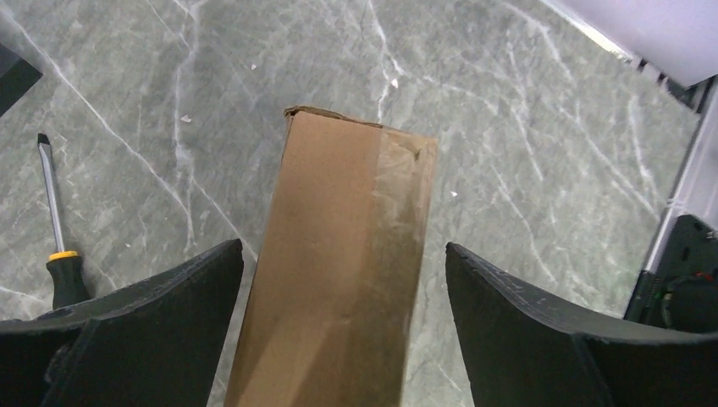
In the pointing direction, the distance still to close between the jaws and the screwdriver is 5 cm.
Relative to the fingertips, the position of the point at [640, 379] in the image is lower.
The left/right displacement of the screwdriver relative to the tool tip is 21 cm to the left.
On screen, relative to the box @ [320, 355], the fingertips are higher.
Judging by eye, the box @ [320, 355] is 13 cm from the camera.
